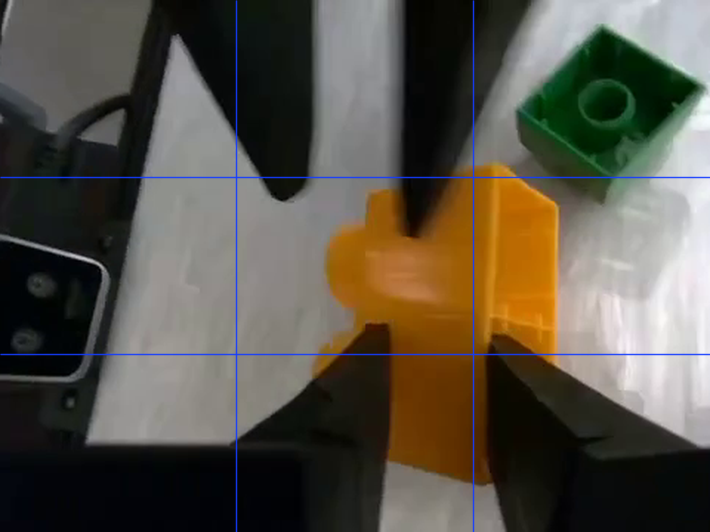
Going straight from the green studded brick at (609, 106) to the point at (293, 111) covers 7.4 centimetres.
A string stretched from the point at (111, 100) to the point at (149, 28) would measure 3.1 centimetres.
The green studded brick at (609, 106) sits 10.8 centimetres from the camera.
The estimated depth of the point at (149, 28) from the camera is 18.9 centimetres.
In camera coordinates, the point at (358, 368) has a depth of 7.9 centimetres.
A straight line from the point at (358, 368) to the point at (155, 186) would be 12.5 centimetres long.
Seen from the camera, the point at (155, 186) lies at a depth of 17.3 centimetres.
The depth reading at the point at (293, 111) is 9.8 centimetres.
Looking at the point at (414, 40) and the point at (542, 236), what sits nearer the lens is the point at (414, 40).
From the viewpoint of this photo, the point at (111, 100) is 18.8 centimetres away.
